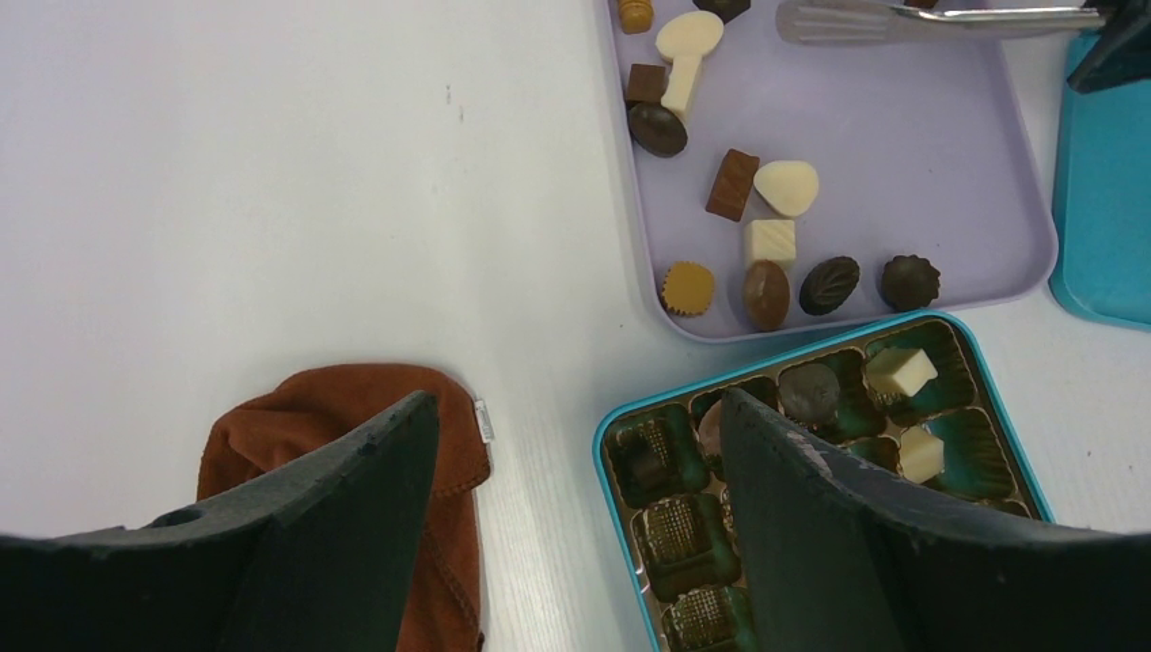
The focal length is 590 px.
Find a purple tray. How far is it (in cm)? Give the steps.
Pixel: (897, 114)
Endpoints: (634, 187), (1022, 129)
Apparent size = sqrt((1022 - 634)^2 + (187 - 129)^2) = 392 px
True size ≈ 22.2 cm
Depth = focal length * true size / apparent size = 590 * 22.2 / 392 = 33.4 cm
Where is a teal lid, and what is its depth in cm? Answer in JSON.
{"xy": [1101, 203], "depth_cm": 32.2}
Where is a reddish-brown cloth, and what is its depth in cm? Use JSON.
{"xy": [333, 397], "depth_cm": 32.4}
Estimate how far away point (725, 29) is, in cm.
35.4
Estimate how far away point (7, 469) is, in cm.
34.2
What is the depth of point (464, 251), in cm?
34.5
